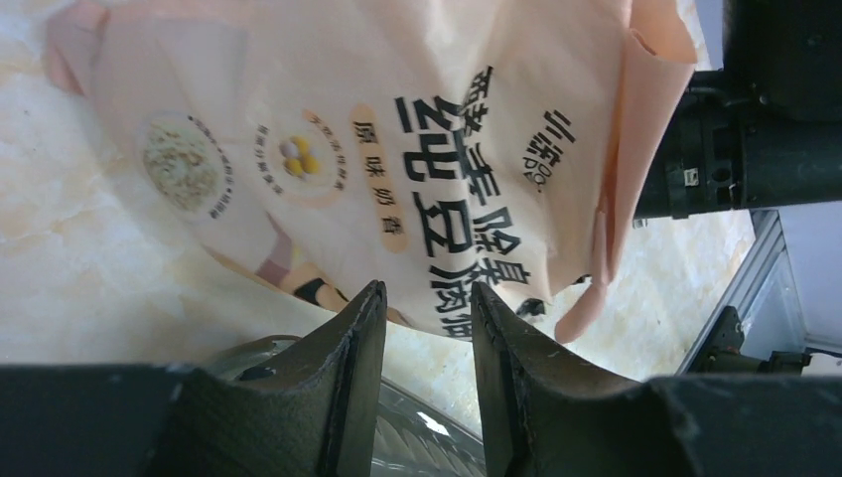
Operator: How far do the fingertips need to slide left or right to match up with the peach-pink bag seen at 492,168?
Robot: right 25 mm
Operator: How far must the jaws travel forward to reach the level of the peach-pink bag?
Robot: 44 mm
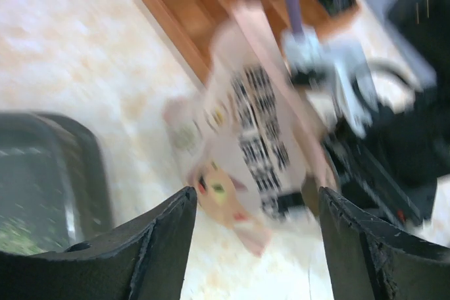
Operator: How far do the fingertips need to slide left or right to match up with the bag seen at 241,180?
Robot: left 16 mm
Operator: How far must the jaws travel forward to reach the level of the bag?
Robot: 90 mm
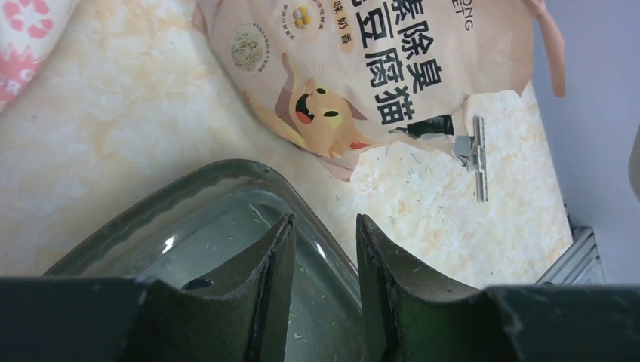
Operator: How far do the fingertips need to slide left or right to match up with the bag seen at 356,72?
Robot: right 24 mm
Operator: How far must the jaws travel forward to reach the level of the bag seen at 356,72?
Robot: 149 mm
